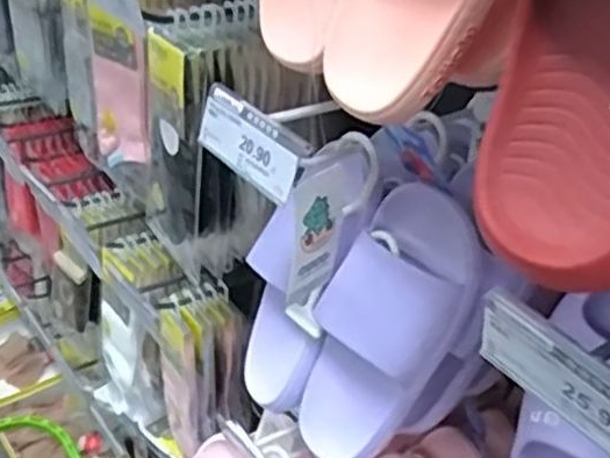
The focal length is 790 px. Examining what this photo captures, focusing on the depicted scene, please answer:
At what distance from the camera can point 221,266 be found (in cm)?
79.9

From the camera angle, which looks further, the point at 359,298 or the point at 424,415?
the point at 424,415

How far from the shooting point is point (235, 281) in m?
0.892

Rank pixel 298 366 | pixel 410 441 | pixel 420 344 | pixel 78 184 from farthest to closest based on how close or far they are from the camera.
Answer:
pixel 78 184 → pixel 410 441 → pixel 298 366 → pixel 420 344

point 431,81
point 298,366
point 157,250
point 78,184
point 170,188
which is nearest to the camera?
point 431,81

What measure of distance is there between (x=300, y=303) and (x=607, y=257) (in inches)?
13.32

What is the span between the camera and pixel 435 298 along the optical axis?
57.7 centimetres

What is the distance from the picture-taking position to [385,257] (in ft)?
1.959

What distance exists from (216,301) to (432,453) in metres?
0.286

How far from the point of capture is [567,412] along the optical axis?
0.359 m

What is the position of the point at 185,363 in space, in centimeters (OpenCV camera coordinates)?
(-13.3, 15.0, 87.7)

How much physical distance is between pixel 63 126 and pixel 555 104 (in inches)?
36.77

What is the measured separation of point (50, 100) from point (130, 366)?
369mm

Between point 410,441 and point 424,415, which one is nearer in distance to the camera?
point 424,415

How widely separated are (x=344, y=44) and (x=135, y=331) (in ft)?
1.991

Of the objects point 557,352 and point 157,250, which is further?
point 157,250

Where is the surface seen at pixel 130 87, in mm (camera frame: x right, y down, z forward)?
(-181, -147, 817)

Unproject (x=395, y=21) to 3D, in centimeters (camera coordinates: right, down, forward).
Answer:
(5.1, -11.8, 45.7)

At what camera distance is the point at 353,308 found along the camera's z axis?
607 mm

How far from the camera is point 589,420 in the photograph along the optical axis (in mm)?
350

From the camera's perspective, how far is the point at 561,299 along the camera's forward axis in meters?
0.570

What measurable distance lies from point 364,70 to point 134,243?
1.830ft

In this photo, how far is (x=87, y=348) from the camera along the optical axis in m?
1.241
